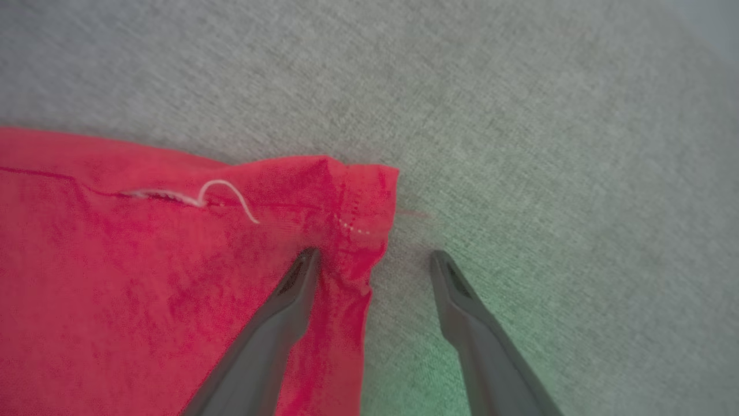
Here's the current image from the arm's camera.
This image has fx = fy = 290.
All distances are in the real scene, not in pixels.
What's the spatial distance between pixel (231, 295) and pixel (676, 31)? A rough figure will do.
9 inches.

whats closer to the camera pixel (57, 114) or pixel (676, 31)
Pixel (57, 114).

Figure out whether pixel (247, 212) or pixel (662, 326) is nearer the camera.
Pixel (247, 212).

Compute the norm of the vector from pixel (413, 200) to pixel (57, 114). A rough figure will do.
5 inches.

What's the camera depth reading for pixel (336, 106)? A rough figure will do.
4 inches.

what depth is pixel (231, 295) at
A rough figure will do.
4 inches.

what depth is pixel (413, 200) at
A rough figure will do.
4 inches.

